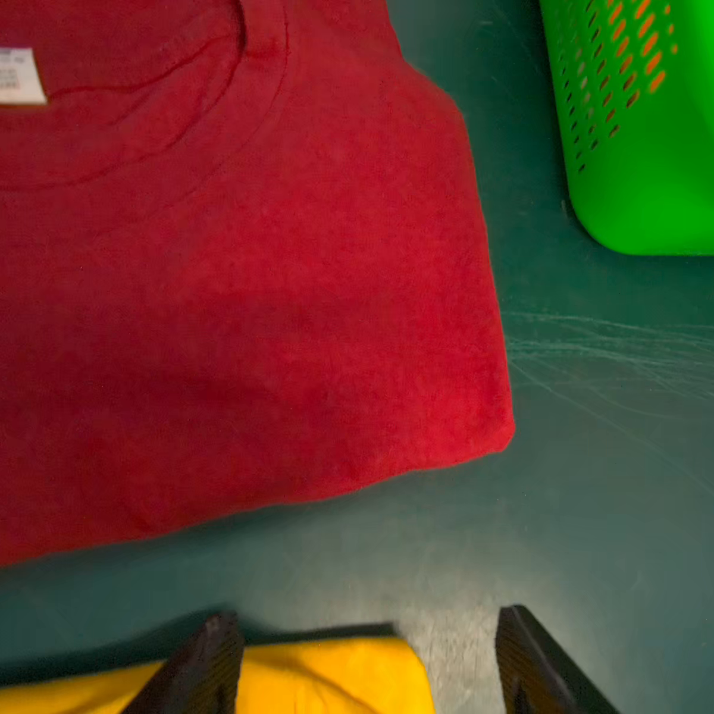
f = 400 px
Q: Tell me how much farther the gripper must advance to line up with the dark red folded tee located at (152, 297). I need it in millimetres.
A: 84 millimetres along the approach axis.
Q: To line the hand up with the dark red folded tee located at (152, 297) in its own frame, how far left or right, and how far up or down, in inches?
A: In the gripper's own frame, pointing the fingers straight at the dark red folded tee located at (152, 297) calls for a shift of 3.3 inches to the left and 1.6 inches up.
